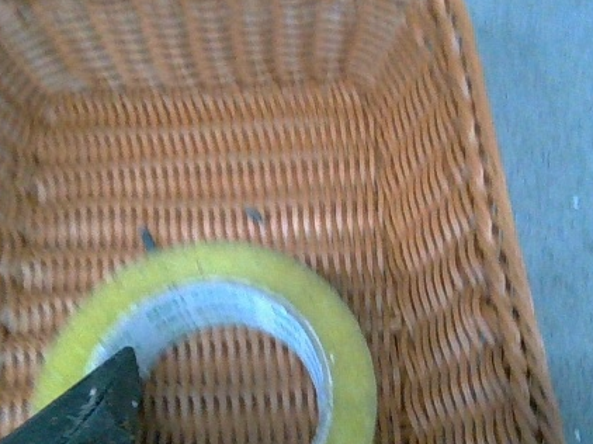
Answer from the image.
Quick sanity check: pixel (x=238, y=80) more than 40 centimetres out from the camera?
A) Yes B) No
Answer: B
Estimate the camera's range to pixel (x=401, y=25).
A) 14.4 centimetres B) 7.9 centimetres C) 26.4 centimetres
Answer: C
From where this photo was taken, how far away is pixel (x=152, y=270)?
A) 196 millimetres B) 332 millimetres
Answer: A
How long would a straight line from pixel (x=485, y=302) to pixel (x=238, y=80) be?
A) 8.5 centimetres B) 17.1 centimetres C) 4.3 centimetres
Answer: B
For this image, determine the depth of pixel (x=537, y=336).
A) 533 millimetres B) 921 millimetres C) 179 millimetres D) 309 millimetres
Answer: C
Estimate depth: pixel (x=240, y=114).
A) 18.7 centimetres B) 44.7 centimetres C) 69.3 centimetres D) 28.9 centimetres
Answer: D
